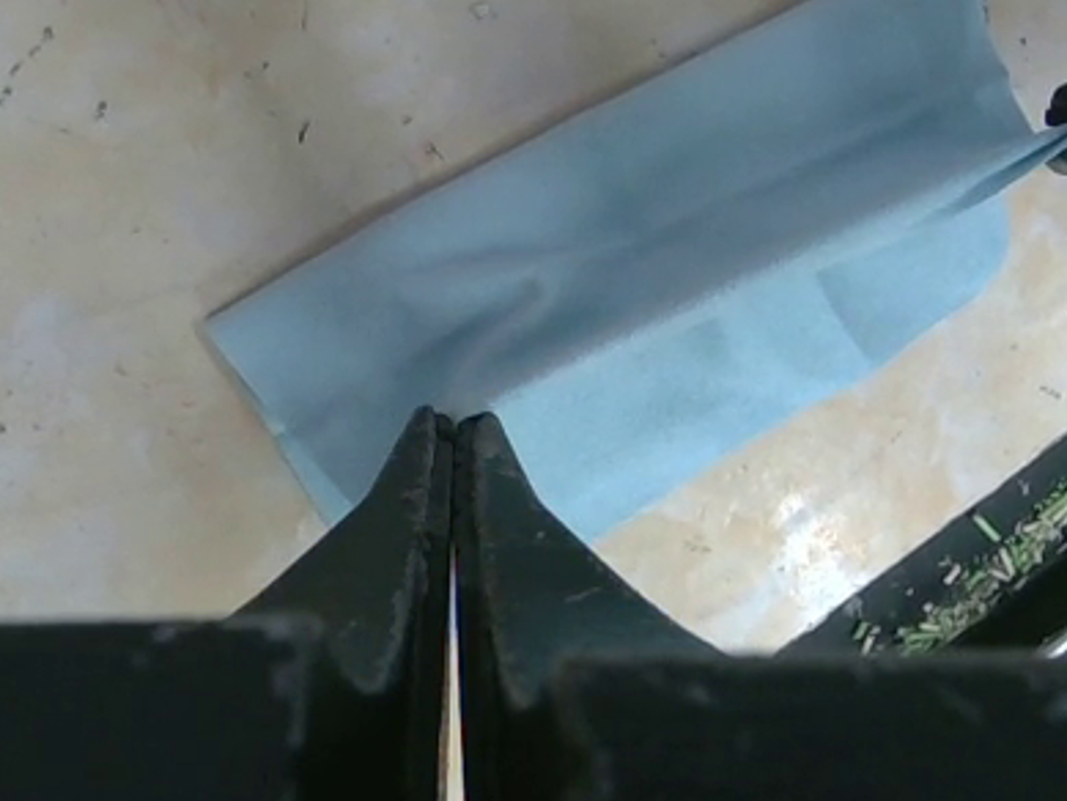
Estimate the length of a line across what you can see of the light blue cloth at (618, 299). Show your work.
True size ≈ 13.8 cm
Edges: (305, 484), (1005, 72)
Apparent size = √((1005 − 305)² + (484 − 72)²) = 812 px
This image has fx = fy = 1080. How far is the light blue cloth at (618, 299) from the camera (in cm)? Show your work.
Depth = focal length × true size / apparent size = 1080 × 13.8 / 812 = 18.4 cm
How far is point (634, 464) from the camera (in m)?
0.187
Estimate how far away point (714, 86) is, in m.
0.174
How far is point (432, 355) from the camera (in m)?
0.168
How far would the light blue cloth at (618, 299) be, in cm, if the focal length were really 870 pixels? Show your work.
Depth = focal length × true size / apparent size = 870 × 13.8 / 812 = 14.8 cm
